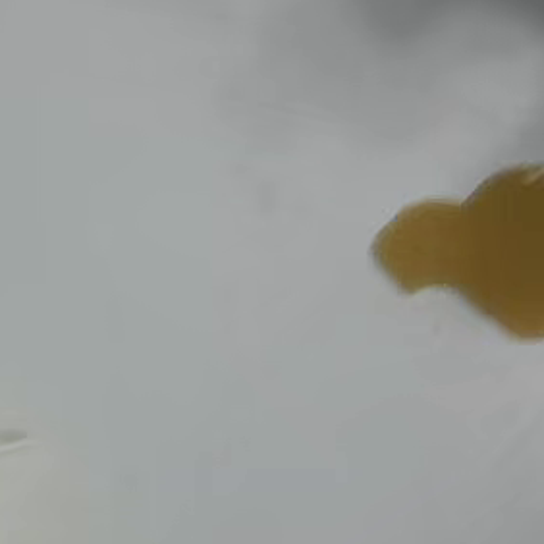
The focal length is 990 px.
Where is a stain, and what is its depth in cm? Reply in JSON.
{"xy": [523, 245], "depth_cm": 33.3}
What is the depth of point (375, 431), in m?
0.350
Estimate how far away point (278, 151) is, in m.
0.327
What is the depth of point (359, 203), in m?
0.329
